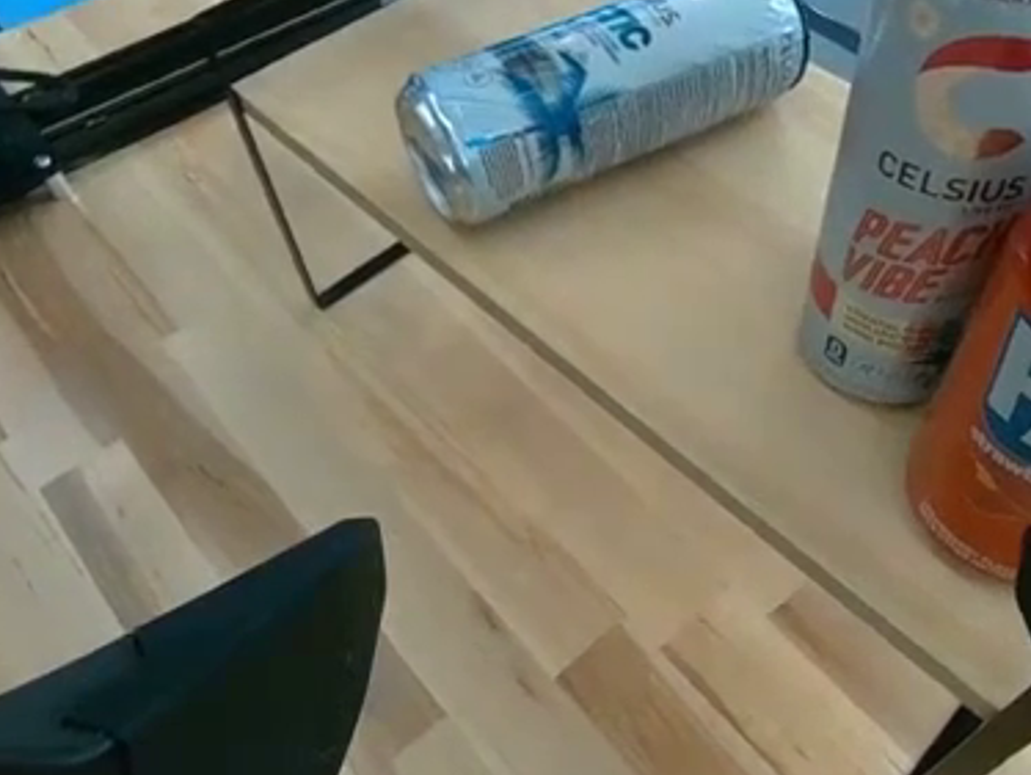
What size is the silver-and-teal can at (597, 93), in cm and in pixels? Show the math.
True size ≈ 16.1 cm
Edges: (415, 159), (804, 19)
Apparent size = √((804 − 415)² + (159 − 19)²) = 413 px
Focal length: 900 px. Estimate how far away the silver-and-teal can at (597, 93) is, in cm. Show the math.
Distance = focal length × true size / apparent size = 900 × 16.1 / 413 = 35.1 cm
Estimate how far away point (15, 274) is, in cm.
53.1
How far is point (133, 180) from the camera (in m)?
0.58
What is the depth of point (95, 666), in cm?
6.8
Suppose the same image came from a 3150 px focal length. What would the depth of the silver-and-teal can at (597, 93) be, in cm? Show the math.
Distance = focal length × true size / apparent size = 3150 × 16.1 / 413 = 122.8 cm
